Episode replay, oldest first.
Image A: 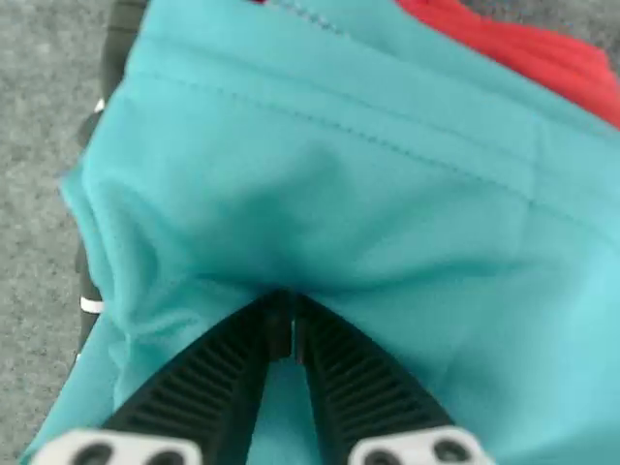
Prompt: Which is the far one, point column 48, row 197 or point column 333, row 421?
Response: point column 48, row 197

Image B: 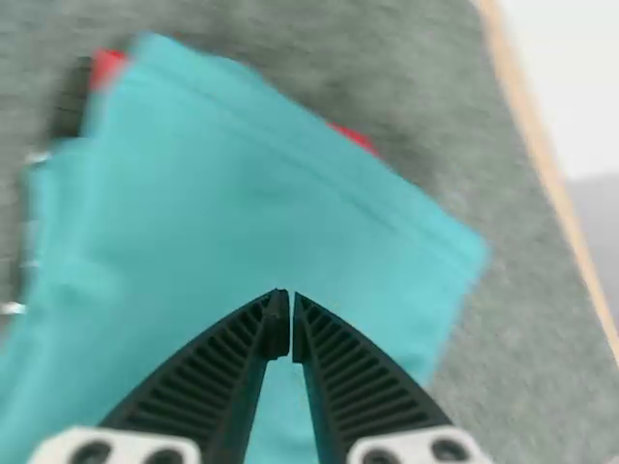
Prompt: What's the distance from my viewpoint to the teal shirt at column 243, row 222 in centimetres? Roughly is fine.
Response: 18

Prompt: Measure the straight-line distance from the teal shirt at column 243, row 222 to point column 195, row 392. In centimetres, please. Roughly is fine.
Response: 10

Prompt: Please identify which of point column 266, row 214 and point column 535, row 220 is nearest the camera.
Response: point column 266, row 214

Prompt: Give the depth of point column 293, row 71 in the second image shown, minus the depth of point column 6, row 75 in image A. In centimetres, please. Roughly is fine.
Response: 9

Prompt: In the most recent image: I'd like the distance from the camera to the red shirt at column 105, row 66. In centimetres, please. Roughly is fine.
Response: 17

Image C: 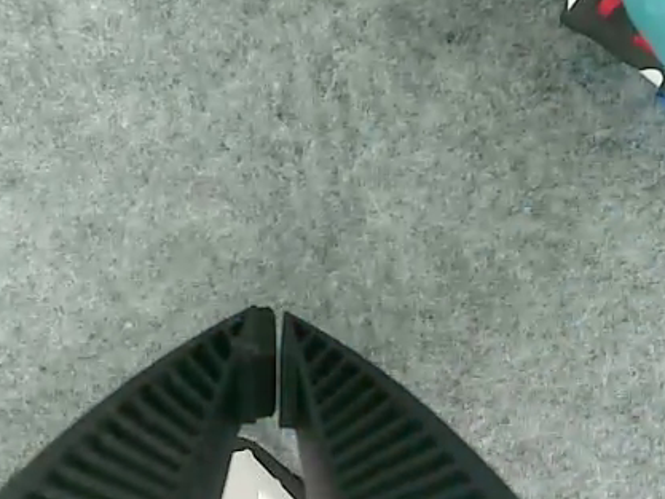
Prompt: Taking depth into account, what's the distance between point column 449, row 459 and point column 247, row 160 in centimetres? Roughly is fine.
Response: 15

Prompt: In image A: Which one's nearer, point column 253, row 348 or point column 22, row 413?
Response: point column 253, row 348

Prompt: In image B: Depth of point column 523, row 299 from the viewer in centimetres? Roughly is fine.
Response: 28

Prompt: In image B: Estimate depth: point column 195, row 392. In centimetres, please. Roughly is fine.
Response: 9

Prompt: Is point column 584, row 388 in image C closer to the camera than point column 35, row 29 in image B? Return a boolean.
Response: False

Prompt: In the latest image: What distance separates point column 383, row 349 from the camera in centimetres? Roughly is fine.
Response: 25

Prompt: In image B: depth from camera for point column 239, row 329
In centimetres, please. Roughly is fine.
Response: 11

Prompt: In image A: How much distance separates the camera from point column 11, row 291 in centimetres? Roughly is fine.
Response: 16

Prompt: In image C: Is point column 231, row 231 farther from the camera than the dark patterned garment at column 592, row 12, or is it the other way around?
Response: point column 231, row 231

